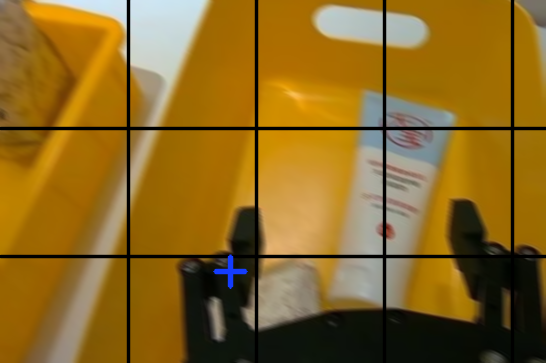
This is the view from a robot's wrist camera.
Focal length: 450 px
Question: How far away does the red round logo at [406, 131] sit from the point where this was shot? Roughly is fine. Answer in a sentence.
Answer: The red round logo at [406, 131] has a depth from the camera of 14 in.

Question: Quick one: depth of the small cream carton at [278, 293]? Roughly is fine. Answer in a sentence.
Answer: The small cream carton at [278, 293] sits 11 in from the camera.

